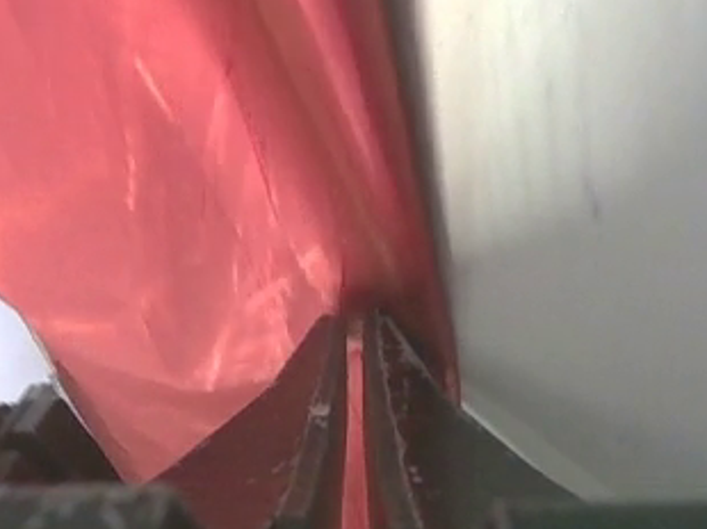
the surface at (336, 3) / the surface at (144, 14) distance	0.05 m
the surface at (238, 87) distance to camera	0.15 m
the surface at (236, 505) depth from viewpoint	0.07 m
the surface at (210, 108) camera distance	0.15 m
